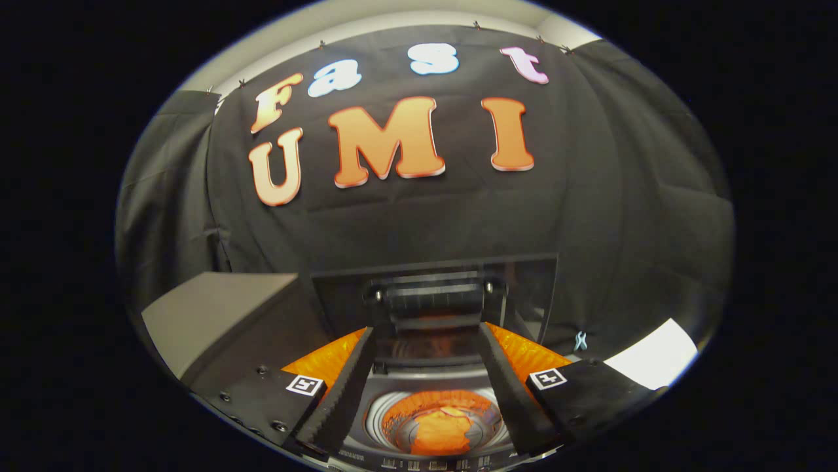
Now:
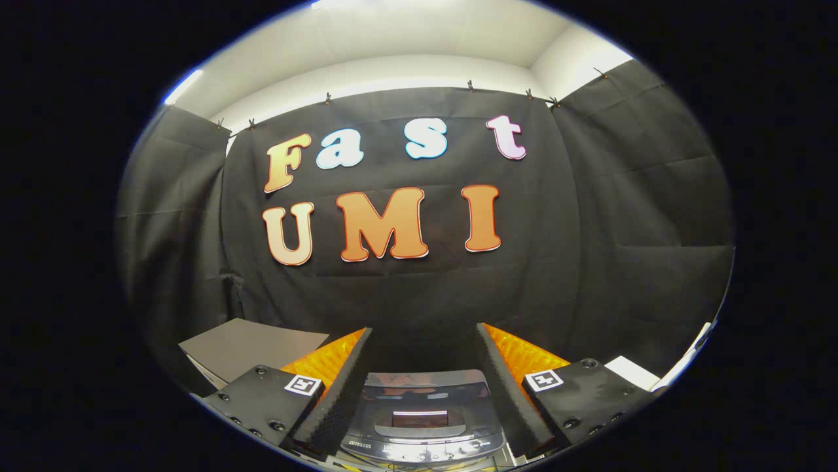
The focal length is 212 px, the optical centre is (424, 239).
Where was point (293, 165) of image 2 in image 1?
[282, 101]
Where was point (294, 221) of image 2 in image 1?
[281, 152]
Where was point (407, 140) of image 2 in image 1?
[411, 60]
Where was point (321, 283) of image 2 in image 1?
[313, 220]
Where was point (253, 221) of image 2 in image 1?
[239, 168]
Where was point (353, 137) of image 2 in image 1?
[349, 65]
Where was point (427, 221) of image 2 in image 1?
[441, 133]
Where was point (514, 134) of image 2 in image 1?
[533, 63]
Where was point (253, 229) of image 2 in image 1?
[240, 176]
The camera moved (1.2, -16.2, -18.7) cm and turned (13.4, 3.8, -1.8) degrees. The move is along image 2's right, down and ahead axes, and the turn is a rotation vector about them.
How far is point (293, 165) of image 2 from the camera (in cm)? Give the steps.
Match in image 1: (282, 101)
Lens distortion: too large to triangulate
Depth by eye: about 85.3 cm
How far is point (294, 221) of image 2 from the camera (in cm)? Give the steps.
Match in image 1: (281, 152)
Lens distortion: too large to triangulate
Depth by eye: about 85.2 cm
